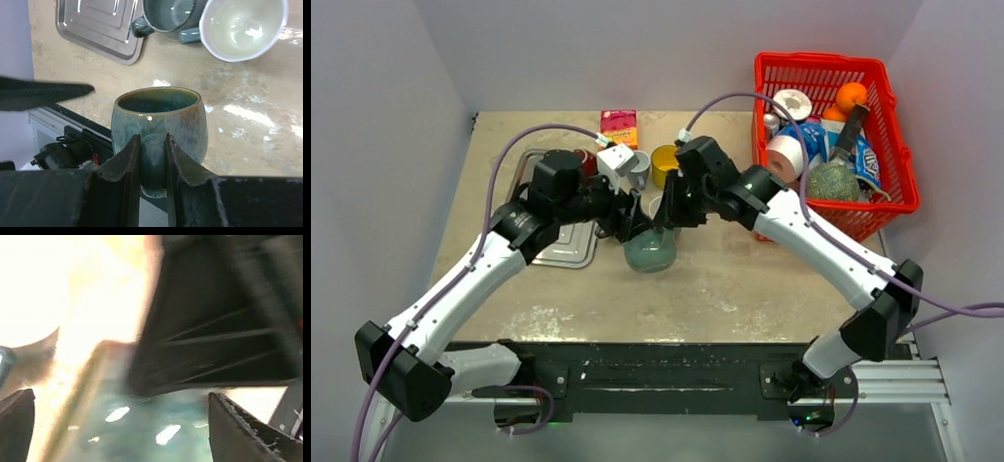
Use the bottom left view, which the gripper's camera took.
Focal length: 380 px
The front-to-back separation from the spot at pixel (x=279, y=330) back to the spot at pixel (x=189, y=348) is 33 mm.
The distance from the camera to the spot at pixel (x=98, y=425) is 177 mm.
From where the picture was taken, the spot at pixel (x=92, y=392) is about 179 mm away.
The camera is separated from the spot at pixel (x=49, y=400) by 385 mm.
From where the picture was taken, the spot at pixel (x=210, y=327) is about 139 mm away.
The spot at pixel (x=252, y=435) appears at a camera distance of 98 mm.
